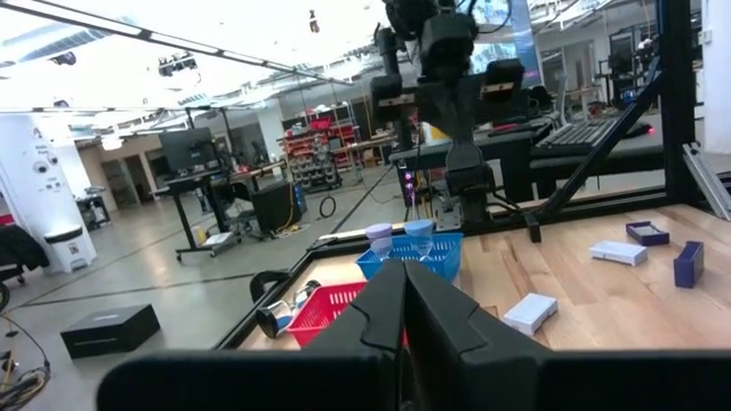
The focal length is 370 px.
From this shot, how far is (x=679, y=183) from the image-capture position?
0.609 m

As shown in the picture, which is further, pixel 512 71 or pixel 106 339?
pixel 106 339

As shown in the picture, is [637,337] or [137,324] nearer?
[637,337]

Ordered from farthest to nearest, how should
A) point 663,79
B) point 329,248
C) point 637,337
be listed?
point 329,248 > point 663,79 > point 637,337

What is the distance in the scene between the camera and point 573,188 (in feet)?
2.186

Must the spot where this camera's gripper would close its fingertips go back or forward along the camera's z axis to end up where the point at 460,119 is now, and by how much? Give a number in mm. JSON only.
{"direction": "forward", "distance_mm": 349}

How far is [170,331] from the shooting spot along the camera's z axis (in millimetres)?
2164

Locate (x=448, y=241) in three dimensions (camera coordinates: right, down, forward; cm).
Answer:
(12.7, 5.2, 59.3)

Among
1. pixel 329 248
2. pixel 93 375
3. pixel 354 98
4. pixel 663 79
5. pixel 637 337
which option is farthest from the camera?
pixel 354 98

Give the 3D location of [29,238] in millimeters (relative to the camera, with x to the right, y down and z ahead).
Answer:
(-3255, 280, 3508)

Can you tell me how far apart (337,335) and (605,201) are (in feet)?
2.488

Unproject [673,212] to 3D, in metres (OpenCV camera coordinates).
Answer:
(0.485, 0.007, 0.584)

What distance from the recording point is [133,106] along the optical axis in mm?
4279

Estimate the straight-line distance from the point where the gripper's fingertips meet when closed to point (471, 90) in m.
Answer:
0.403

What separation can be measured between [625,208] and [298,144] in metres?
4.036

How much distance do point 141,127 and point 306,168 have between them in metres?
2.088

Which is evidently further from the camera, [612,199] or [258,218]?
[258,218]

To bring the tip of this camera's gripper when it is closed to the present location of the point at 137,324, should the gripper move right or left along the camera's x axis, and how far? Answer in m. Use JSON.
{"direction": "left", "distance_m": 1.386}

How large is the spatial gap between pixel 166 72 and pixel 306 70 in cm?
160.8

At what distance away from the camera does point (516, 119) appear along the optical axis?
112.3 cm

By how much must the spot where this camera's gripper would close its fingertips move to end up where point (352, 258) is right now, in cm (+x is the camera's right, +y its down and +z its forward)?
(-4.2, 7.8, 61.7)

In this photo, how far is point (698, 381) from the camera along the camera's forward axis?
0.115ft

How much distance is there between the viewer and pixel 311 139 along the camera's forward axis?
439.9 cm

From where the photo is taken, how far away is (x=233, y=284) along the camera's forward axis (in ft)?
8.594

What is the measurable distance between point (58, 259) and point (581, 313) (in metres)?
4.620

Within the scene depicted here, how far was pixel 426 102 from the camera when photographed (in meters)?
0.460

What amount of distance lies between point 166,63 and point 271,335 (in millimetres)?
4675
